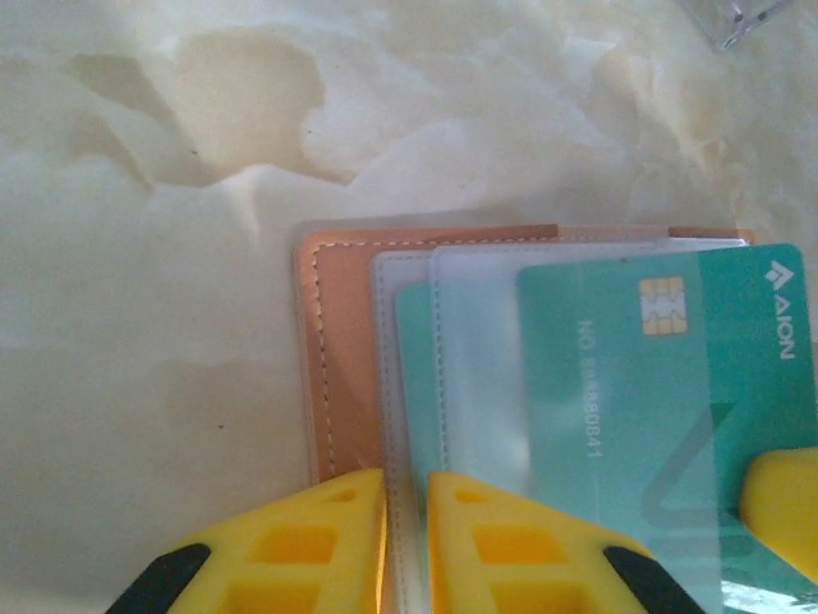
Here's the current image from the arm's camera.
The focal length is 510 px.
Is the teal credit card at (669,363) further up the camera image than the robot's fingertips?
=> yes
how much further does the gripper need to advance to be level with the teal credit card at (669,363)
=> ~0.012 m
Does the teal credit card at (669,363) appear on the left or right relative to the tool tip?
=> right
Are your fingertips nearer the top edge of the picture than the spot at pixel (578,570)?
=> yes
